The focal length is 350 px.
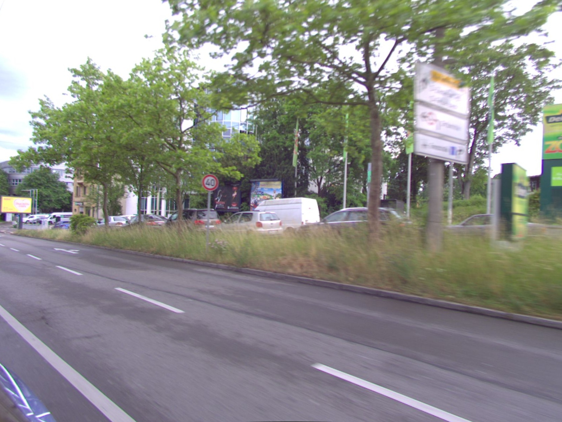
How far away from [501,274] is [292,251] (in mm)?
5414

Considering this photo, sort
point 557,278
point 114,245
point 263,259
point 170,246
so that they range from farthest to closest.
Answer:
point 114,245, point 170,246, point 263,259, point 557,278

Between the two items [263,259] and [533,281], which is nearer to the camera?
[533,281]

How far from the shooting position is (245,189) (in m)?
30.9

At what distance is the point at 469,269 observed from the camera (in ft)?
21.8

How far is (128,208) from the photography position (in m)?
52.1

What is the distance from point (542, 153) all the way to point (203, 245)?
60.4 ft

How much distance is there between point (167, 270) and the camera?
1151 cm

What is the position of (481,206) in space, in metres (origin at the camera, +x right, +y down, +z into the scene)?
(16.70, -0.37, 28.71)

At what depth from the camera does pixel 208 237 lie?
48.0 feet

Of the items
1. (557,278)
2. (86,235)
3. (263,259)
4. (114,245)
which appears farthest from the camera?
(86,235)

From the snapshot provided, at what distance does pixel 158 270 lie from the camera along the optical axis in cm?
1147

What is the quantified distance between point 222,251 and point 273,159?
17.4 m

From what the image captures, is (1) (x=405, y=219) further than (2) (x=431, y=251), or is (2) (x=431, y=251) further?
(1) (x=405, y=219)

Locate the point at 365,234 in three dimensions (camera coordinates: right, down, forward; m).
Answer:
(2.23, 0.61, 9.15)

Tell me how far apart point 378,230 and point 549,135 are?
52.1ft

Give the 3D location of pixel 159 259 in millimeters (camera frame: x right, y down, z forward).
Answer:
(-4984, 1927, 14556)

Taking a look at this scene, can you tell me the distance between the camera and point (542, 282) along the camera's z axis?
5.73 m

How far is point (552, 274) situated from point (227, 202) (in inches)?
1133

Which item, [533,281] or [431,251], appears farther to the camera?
[431,251]

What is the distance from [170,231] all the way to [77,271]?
6.04m

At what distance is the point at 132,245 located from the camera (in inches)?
697

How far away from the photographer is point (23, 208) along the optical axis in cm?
6369
